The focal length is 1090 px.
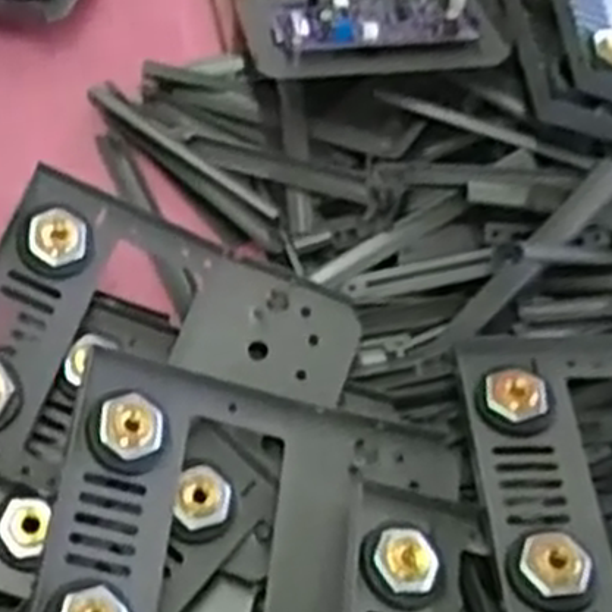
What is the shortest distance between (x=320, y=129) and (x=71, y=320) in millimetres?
199

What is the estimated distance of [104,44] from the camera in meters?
0.69

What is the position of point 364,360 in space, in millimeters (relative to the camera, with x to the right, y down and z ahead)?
(30, 28, 577)

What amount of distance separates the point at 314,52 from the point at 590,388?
0.23 meters

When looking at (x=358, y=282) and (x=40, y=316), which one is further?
(x=358, y=282)

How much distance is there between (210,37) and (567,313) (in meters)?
0.30

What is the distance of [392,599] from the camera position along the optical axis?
48.5cm

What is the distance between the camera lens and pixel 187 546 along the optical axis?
503 mm

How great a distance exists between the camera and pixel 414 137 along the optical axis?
2.113 feet

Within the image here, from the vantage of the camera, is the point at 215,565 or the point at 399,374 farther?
the point at 399,374

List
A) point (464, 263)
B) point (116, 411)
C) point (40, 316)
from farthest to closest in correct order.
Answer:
1. point (464, 263)
2. point (40, 316)
3. point (116, 411)

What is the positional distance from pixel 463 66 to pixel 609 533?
0.884 ft

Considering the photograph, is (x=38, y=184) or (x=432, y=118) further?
(x=432, y=118)

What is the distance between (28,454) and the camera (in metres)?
0.53

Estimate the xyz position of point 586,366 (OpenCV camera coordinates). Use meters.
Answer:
(0.140, 0.030, 0.561)

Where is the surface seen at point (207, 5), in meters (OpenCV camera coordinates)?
(-0.068, -0.208, 0.739)

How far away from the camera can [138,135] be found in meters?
0.66

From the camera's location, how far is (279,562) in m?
0.52

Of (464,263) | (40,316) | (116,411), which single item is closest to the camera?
(116,411)

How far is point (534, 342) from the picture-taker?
556mm

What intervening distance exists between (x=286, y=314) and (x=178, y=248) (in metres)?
0.07

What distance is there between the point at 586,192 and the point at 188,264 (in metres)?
0.21

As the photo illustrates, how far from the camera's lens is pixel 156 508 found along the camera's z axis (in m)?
0.49
